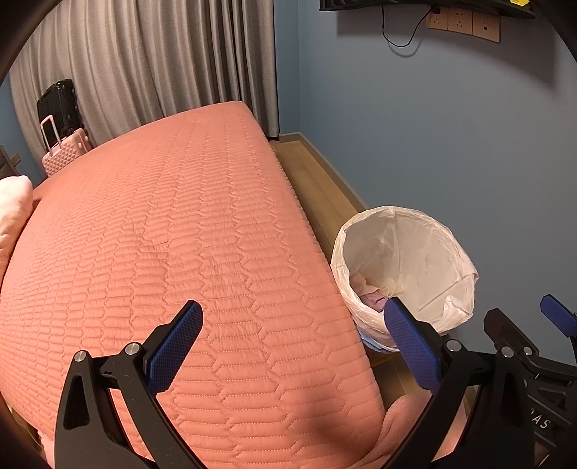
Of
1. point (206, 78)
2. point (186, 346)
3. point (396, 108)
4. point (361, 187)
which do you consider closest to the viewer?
point (186, 346)

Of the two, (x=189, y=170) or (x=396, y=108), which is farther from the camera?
(x=396, y=108)

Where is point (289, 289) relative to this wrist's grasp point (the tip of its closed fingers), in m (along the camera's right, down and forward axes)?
(-0.002, 0.037, 0.152)

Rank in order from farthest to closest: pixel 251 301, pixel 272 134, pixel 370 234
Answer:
pixel 272 134, pixel 370 234, pixel 251 301

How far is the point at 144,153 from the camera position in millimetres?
635

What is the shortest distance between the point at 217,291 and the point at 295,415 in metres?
0.185

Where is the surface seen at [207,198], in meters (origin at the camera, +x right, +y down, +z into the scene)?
(-0.169, -0.072, 0.419)

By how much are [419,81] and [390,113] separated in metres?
0.202

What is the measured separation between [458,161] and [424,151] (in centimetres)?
13.8

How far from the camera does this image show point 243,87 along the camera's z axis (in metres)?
1.318

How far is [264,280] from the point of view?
29.2 cm

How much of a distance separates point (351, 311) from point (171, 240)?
1.014 ft

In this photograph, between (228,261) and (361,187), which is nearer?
(228,261)

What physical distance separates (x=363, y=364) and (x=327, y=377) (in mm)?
48

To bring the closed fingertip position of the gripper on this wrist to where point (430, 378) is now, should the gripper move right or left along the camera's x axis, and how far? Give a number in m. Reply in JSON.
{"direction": "right", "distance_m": 0.050}

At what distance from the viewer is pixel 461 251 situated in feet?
0.967

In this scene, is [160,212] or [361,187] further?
[361,187]

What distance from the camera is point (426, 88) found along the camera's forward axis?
46.8 centimetres

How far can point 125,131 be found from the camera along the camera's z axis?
1188mm

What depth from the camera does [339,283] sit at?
26.6 centimetres

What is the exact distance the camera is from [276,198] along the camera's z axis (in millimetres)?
413

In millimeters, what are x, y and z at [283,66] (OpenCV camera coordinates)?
(-59, -1229, 1284)

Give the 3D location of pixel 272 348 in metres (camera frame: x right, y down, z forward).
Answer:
(-0.022, 0.131, 0.229)

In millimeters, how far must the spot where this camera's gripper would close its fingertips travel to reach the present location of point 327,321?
150

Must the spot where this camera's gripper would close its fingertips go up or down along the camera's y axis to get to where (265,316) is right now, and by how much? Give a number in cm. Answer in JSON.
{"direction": "down", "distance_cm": 6.6}

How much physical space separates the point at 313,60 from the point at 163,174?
1173 mm

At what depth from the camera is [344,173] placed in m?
1.180
